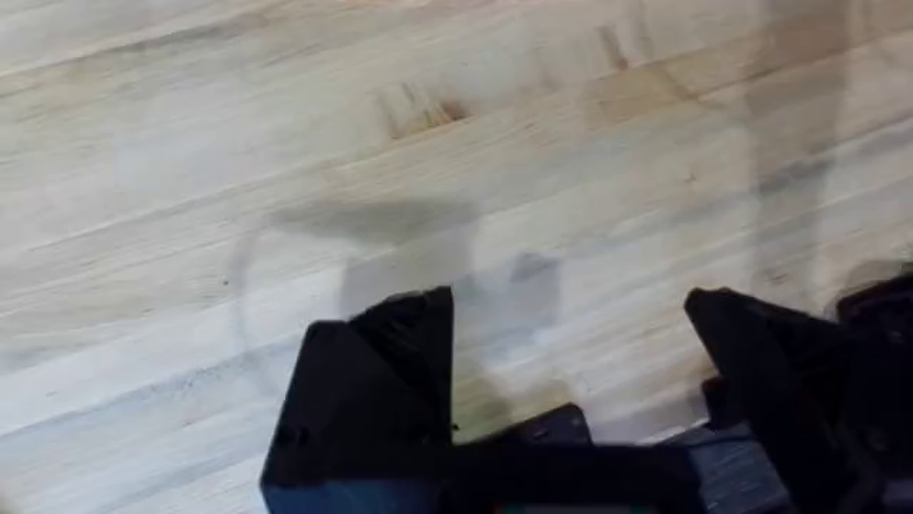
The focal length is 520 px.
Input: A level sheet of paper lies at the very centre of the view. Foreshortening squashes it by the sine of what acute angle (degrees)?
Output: approx. 81 deg
